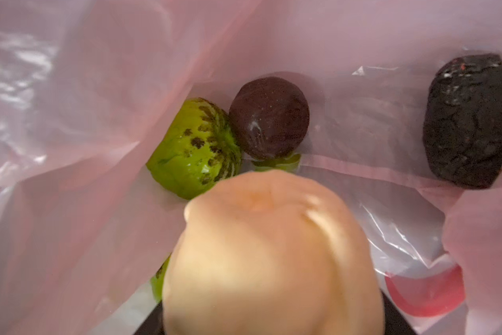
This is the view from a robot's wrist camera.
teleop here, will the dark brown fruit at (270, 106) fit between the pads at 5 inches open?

yes

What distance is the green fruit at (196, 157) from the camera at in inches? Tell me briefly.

Somewhere near 7.1 inches.

